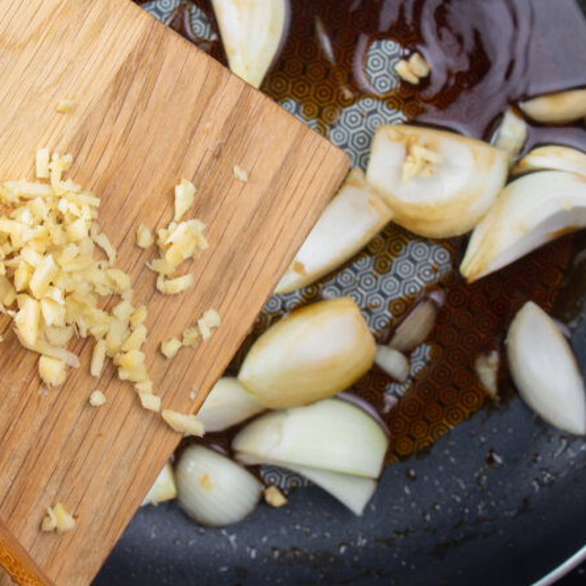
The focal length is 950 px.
The depth at the sliced white onion at (315, 439) is 32.1 cm.
The depth of the minced garlic at (7, 271) is 25.5 cm.
Along the camera's viewing axis, the surface at (271, 70) is 33.3 cm out.
Straight-line distance, the sliced white onion at (315, 439) to the minced garlic at (7, 271): 12.7 cm.
From where the picture was taken, the surface at (437, 498) is about 33.6 cm away.
Depth-wise, of the surface at (146, 221) and the surface at (424, 320), the nearer is the surface at (146, 221).
